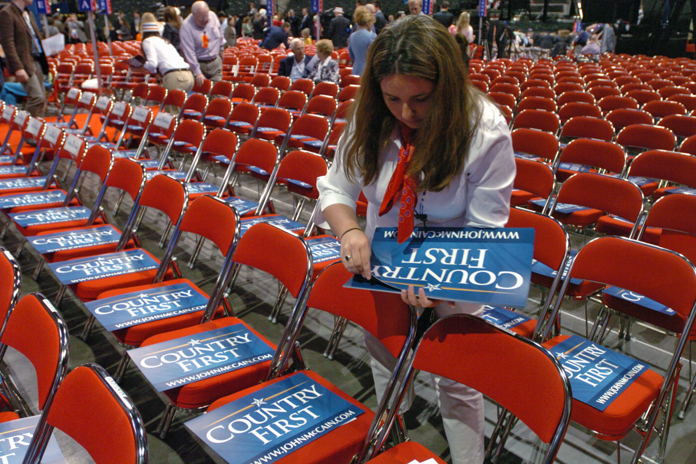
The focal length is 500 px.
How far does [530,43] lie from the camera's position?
787 inches

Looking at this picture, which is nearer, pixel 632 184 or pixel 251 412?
pixel 251 412

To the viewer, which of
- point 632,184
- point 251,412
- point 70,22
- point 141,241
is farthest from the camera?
point 70,22

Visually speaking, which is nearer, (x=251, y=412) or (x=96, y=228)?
(x=251, y=412)

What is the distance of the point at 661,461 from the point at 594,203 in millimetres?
1462

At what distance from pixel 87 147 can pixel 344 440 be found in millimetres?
3919

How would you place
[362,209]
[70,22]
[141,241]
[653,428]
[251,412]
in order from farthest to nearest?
[70,22], [141,241], [362,209], [653,428], [251,412]

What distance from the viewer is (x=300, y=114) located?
230 inches

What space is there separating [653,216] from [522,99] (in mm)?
3975

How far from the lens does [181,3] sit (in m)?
24.0

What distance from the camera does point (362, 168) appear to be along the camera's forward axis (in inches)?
59.0

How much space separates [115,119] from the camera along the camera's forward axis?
6247 millimetres

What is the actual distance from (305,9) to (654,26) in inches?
523

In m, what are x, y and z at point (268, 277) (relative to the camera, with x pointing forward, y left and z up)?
(3.60, 0.57, -0.33)

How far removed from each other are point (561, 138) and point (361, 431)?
4908 mm

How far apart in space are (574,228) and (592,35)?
48.6 ft

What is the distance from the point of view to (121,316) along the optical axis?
2141 millimetres

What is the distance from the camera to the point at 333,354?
2.72 m

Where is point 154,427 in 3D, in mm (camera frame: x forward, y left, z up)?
(2198, 848, -858)

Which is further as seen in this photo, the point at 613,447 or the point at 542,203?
the point at 542,203

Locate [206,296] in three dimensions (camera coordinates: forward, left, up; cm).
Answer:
(241, 68, -31)

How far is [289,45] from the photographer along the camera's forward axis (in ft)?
53.2

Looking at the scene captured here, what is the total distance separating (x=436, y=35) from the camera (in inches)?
48.8
